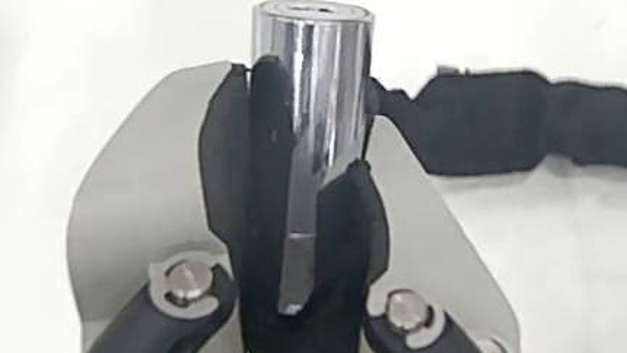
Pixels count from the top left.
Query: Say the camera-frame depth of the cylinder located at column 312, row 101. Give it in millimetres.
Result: 111
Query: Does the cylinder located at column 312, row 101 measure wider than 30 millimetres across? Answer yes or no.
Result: No
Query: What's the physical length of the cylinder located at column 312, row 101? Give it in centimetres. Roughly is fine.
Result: 5
